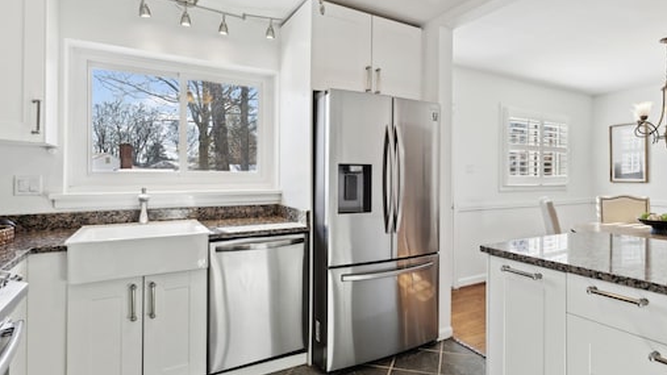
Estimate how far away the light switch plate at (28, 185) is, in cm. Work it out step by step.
Edge pixels: (12, 185), (44, 185)
Physical span ≈ 18.3 cm
Span in the image = 44 - 12 = 32 px
Focal length ≈ 380 px
Depth = focal length × physical span / span in the image = 380 × 18.3 / 32 = 217.3 cm
